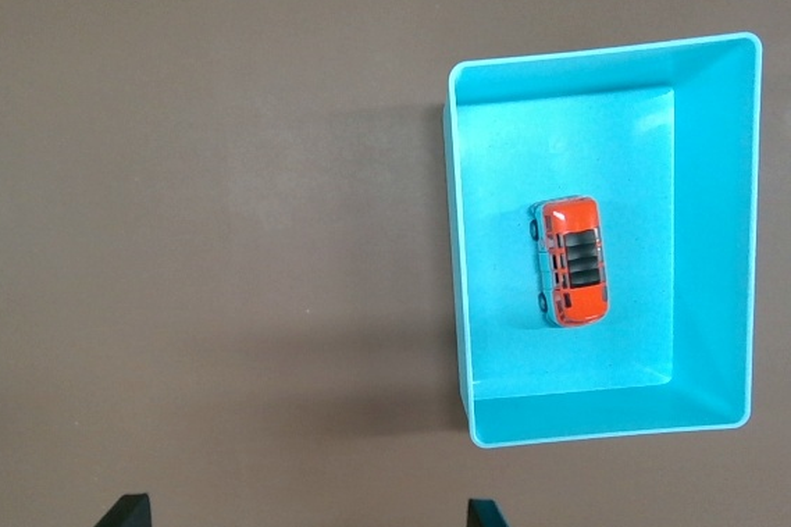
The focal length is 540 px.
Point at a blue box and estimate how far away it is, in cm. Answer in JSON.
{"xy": [644, 130], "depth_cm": 51.8}
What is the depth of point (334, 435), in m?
0.574
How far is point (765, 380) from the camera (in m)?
0.553
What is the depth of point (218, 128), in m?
0.527
